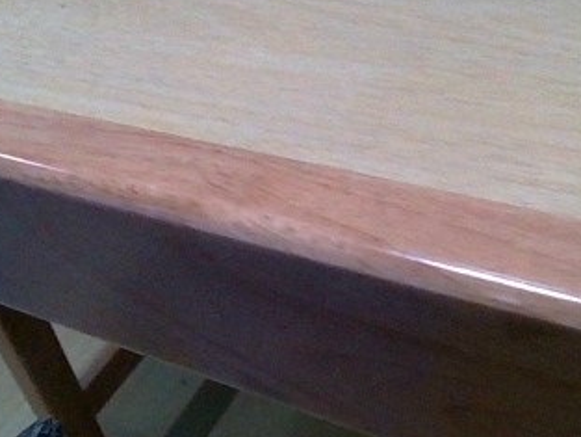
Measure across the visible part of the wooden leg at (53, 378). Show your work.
True size ≈ 5.8 cm
Edge pixels: (24, 395), (71, 368)
Apparent size = √((71 − 24)² + (395 − 368)²) = 54 px
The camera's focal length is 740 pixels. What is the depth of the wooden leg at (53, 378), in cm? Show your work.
Depth = focal length × true size / apparent size = 740 × 5.8 / 54 = 79.5 cm
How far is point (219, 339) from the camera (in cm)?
14.3
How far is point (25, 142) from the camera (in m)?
0.145
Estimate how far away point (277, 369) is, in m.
0.141
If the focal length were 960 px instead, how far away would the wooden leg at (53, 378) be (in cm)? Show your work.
Depth = focal length × true size / apparent size = 960 × 5.8 / 54 = 103.1 cm
